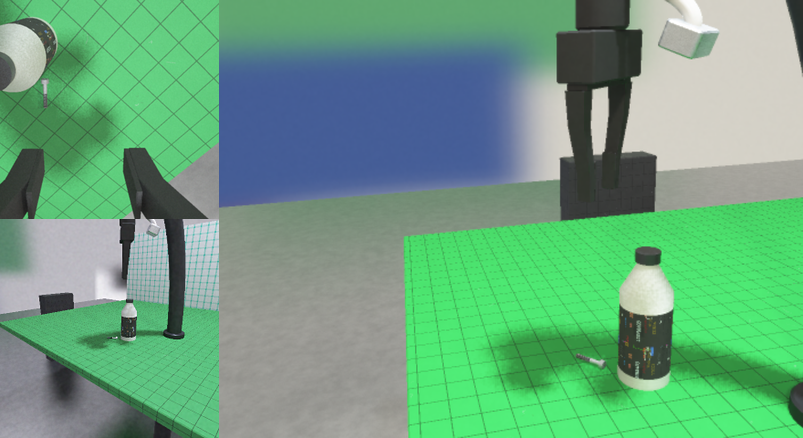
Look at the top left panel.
To have my jaws aim straight at the bottle, which way in my camera view: up or down?
up
Find the left/right offset of the bottle relative to the tips of the gripper. I need it in cm. Leave out the unit. Count right as positive.
-5.8
Robot, how far forward along the gripper's axis is the bottle from your fingertips, in cm? Leave out the unit.
10.6
Distance the end effector must still advance to draw even with the bolt, in cm? Leave out the unit.
24.1
